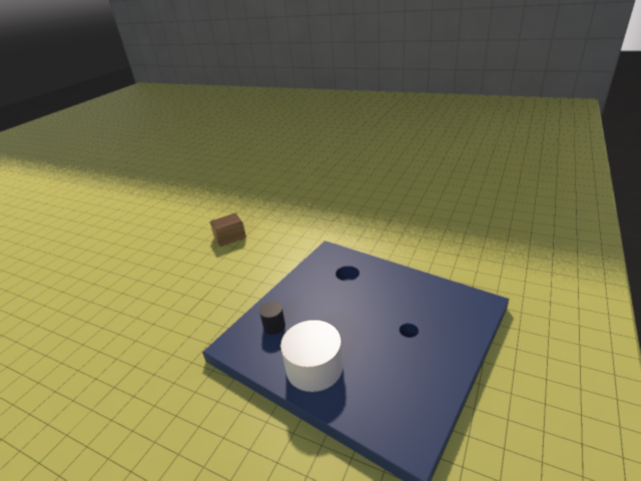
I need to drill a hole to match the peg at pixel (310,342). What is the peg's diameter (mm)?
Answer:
~33mm
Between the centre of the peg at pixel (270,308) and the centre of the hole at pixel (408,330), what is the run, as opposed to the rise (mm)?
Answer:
~87mm
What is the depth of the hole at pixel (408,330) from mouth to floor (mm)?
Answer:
~8mm
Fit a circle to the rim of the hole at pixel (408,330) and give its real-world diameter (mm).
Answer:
~12mm
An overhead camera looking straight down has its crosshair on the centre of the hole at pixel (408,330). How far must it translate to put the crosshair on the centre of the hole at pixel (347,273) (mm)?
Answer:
~70mm
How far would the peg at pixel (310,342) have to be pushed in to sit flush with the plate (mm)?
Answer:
~21mm
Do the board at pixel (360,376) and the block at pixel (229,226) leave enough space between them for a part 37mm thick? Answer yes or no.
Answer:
yes
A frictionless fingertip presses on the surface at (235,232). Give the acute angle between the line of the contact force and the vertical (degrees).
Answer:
~90 degrees
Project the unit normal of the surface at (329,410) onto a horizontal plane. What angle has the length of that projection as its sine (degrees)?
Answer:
~0 degrees
